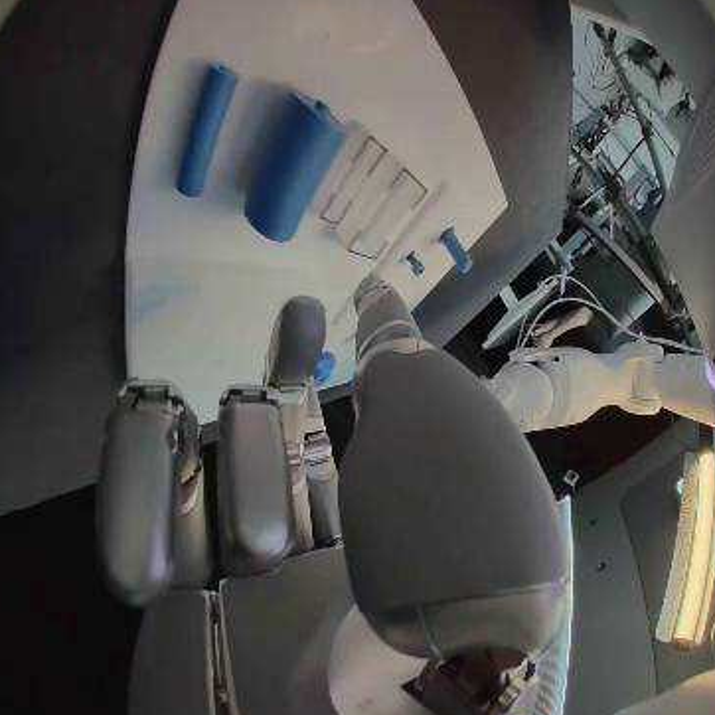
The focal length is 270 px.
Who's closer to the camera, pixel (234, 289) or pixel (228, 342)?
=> Pixel (234, 289).
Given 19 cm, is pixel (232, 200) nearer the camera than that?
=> yes
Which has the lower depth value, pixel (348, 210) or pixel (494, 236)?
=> Pixel (348, 210) is closer to the camera.
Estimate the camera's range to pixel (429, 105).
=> Roughly 15 cm from the viewpoint.
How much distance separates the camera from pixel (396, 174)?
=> 17 cm, roughly.
